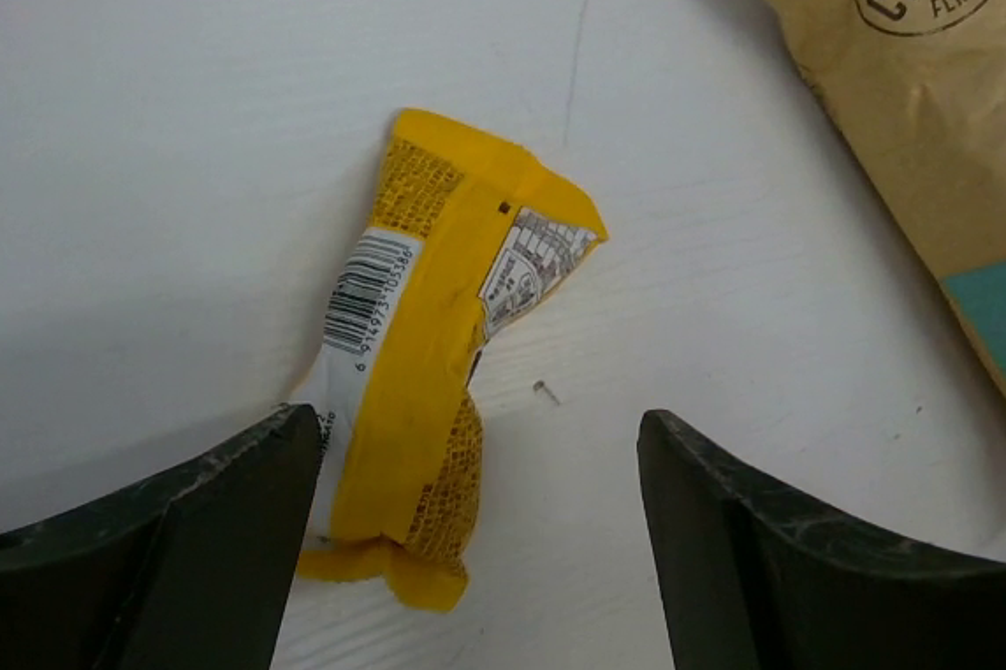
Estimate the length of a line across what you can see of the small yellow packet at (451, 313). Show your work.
Physical span ~ 11.6 cm
Endpoints: (352, 580), (514, 144)
Span in pixels = sqrt((514 - 352)**2 + (580 - 144)**2) = 465 px
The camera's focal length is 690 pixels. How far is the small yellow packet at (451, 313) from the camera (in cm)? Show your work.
Distance = focal length * physical span / span in pixels = 690 * 11.6 / 465 = 17.2 cm
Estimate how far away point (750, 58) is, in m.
0.235
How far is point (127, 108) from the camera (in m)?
0.167
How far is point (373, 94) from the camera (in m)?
0.188
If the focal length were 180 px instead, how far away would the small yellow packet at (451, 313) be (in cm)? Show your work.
Distance = focal length * physical span / span in pixels = 180 * 11.6 / 465 = 4.5 cm
